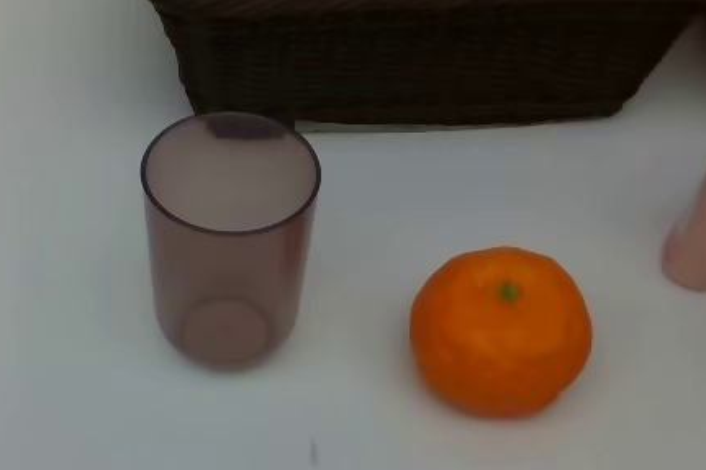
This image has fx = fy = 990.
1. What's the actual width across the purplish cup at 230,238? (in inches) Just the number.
2.5
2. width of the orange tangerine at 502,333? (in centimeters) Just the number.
7.3
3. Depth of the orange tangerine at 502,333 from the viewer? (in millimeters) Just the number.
401
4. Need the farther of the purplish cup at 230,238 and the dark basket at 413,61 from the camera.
dark basket
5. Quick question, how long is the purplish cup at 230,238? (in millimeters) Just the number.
111
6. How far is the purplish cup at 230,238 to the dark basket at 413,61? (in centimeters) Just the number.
18.7
